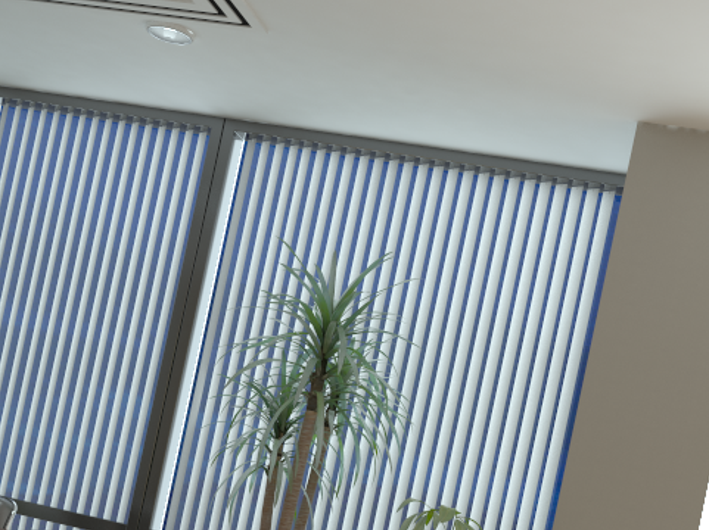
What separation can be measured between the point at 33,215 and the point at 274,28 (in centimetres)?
247

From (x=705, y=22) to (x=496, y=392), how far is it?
2571mm

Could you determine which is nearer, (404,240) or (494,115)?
(494,115)

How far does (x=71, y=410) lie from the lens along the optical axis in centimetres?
723

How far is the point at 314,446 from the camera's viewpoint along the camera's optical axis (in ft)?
22.5

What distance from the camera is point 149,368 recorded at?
23.5ft

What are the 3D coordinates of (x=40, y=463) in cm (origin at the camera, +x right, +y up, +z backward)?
(-177, -111, -723)

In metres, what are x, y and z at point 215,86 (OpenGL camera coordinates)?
(-0.69, 0.87, -6.69)

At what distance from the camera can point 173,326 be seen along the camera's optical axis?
23.1ft

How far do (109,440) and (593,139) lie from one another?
3035 millimetres

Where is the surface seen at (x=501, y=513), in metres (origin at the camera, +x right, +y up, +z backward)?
(0.76, -1.27, -6.57)

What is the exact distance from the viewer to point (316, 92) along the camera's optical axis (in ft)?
21.1

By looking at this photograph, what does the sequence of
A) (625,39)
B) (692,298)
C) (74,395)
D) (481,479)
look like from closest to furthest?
(625,39)
(692,298)
(481,479)
(74,395)

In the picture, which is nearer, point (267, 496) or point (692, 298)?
point (692, 298)

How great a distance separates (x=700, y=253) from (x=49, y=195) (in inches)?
148

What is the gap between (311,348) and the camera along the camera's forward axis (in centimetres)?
587

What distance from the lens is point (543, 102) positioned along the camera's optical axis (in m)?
5.85

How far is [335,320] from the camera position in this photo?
5963mm

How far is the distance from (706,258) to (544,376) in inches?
51.9

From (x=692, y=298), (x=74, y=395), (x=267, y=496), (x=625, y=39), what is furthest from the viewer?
(x=74, y=395)

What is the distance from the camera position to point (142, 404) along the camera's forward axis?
7.13 metres

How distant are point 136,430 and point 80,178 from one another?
4.85 ft

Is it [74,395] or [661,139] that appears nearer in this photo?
[661,139]
